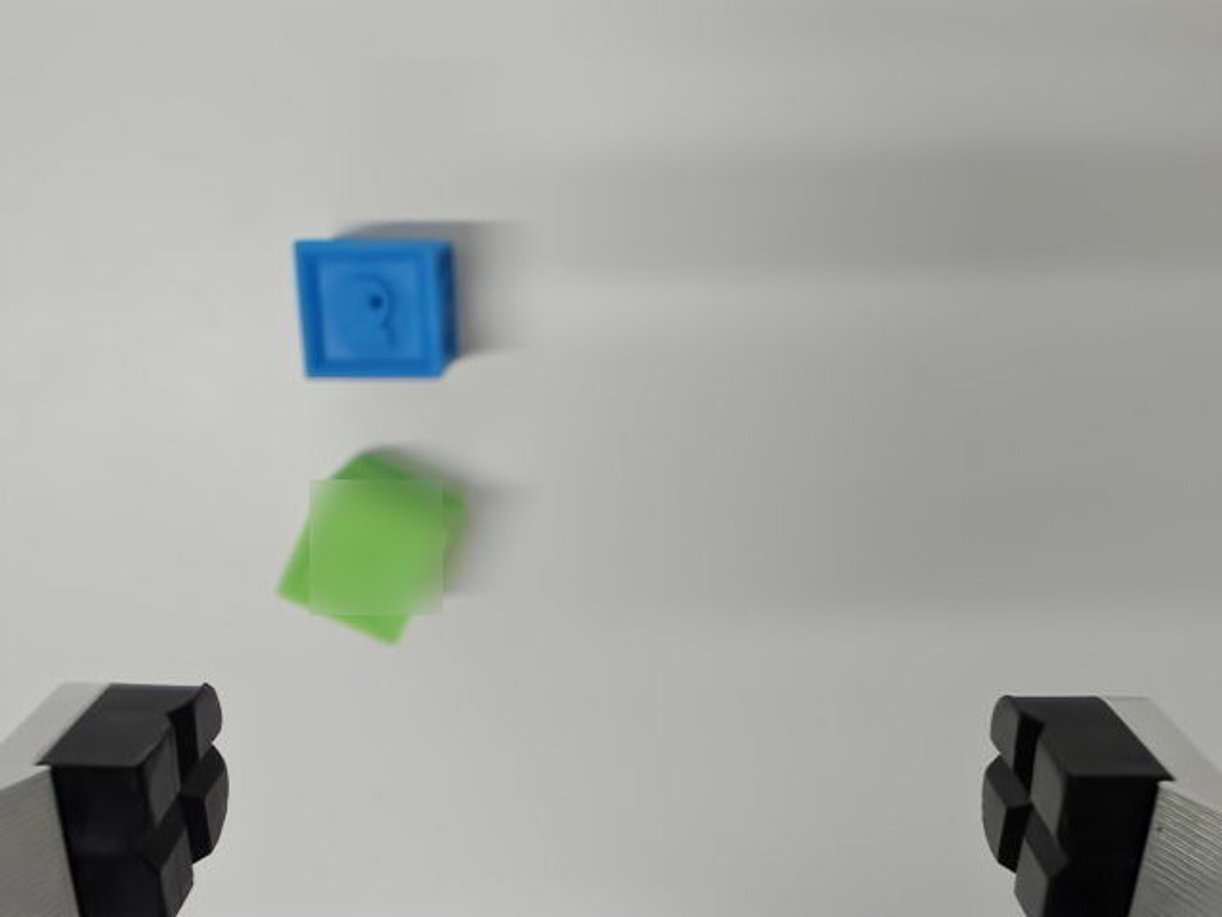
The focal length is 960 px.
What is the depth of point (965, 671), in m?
0.475
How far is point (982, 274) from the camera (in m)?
0.434
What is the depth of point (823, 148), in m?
0.421
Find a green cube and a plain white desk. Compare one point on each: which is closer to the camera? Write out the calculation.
Green cube: pixel (375, 545), depth ≈ 40.2 cm
Plain white desk: pixel (860, 478), depth ≈ 45.3 cm
Comparison: 40.2 < 45.3
Closer: green cube
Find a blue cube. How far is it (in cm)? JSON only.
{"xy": [377, 308], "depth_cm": 38.2}
